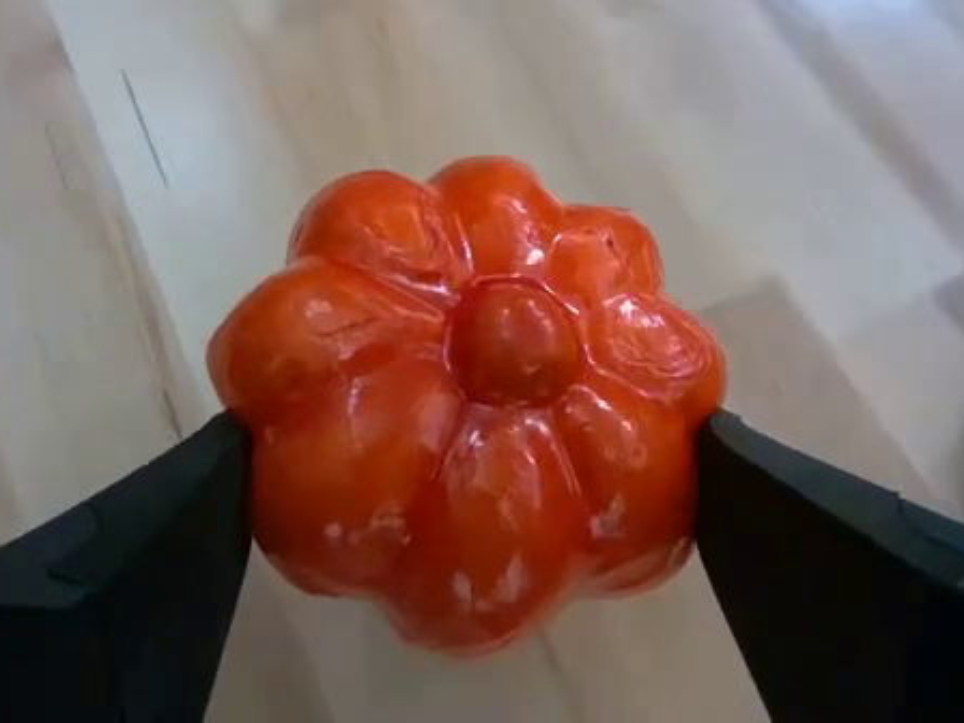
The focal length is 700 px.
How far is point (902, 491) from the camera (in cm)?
15.0
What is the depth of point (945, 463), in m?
0.152
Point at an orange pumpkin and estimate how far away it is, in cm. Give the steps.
Pixel: (470, 377)
Edges: (254, 458), (708, 334)
Span in the image = sqrt((708 - 254)^2 + (458 - 334)^2) = 471 px
Physical span: about 6.8 cm
Depth = focal length * physical span / span in the image = 700 * 6.8 / 471 = 10.1 cm
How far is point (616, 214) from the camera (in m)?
0.112
